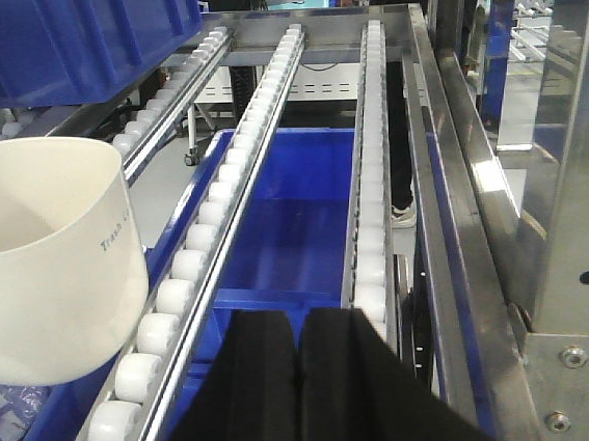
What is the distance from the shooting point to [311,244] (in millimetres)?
955

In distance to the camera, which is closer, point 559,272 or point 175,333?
point 559,272

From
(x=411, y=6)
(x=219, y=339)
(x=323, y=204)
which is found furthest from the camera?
(x=323, y=204)

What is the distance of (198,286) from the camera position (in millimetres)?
405

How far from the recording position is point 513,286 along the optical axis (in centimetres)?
31.2

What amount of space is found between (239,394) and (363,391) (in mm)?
20

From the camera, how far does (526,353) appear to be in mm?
288

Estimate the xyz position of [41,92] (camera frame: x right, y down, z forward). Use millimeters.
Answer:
(-306, -155, 631)

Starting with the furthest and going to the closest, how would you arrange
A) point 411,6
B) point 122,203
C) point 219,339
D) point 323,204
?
point 323,204 → point 411,6 → point 219,339 → point 122,203

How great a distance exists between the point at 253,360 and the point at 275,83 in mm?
682

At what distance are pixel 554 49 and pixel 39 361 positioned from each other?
32.3cm

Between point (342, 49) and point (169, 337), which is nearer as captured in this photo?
point (169, 337)

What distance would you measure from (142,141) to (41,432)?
37.8 centimetres

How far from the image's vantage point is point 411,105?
2.056 ft

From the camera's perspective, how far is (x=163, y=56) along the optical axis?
753 mm

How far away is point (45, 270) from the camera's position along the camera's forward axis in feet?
0.92

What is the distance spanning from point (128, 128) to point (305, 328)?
1.904ft

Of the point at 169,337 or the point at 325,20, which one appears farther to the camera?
the point at 325,20

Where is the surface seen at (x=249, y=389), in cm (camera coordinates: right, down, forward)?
(-0.7, 2.7, 8.5)

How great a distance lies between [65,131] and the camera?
2.016 feet

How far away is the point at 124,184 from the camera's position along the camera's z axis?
0.33m

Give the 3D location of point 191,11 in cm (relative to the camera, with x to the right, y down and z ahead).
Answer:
(-16.2, -33.1, 82.0)

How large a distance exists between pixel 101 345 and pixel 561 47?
0.30 meters
